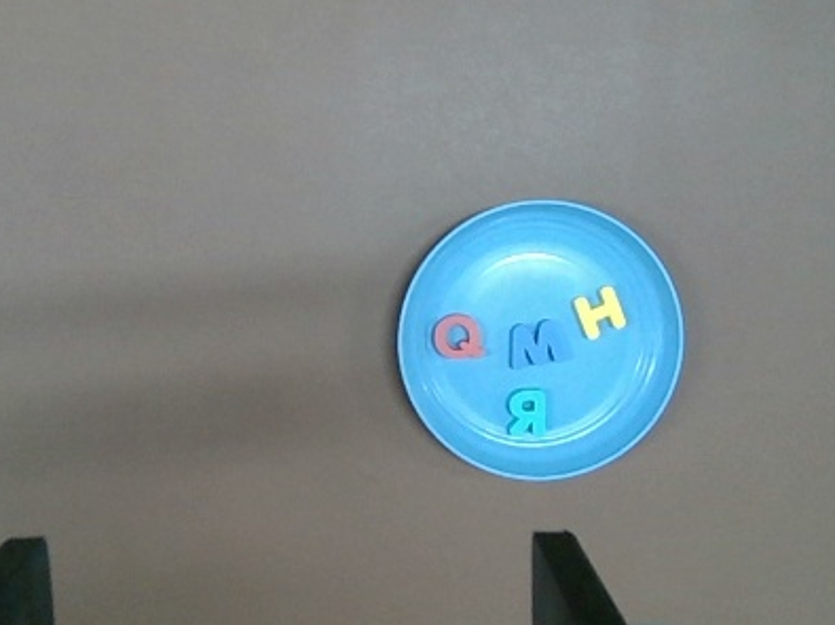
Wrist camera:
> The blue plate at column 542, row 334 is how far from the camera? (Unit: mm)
That's 579 mm.
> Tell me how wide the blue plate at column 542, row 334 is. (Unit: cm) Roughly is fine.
It measures about 20 cm.
